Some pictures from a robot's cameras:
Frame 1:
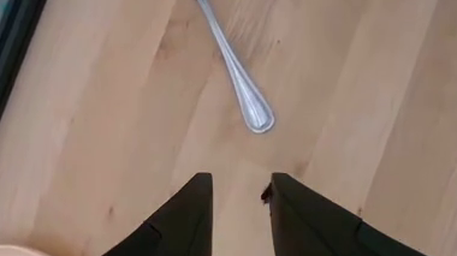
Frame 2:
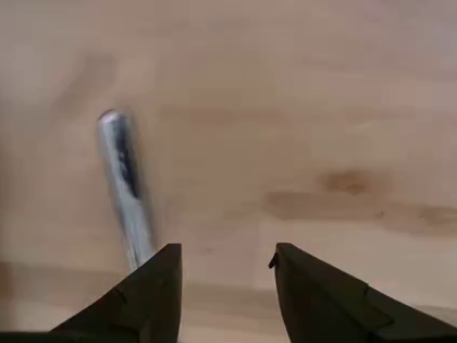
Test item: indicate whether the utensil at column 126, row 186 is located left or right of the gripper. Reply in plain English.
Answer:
My answer: left.
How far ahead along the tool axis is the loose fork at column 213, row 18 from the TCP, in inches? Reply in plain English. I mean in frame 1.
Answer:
9 in or so.
